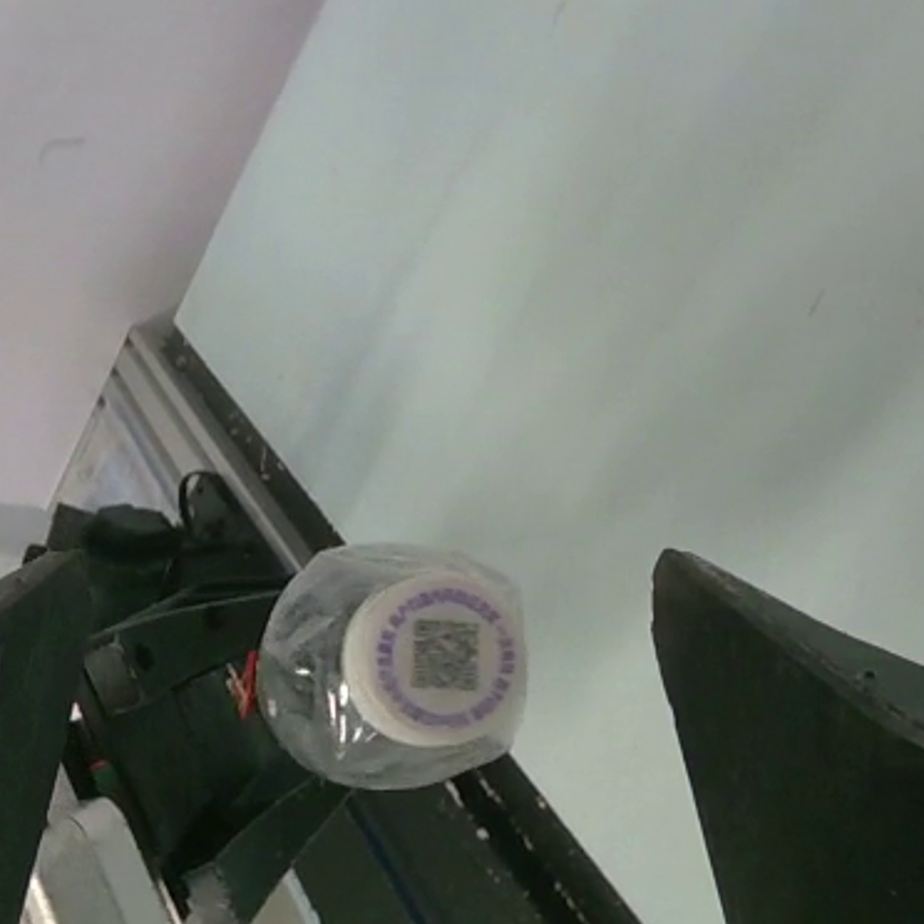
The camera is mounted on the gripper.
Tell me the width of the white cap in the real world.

3.3 cm

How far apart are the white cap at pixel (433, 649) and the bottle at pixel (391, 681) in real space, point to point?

0.9 cm

